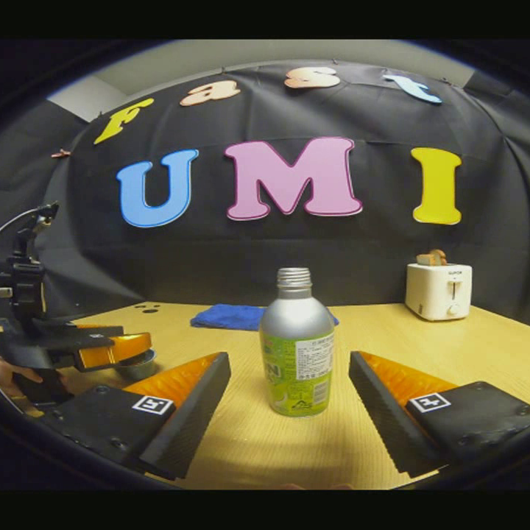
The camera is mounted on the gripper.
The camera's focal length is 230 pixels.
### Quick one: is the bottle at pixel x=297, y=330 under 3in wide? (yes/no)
Yes.

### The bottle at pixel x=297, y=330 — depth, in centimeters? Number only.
17.6

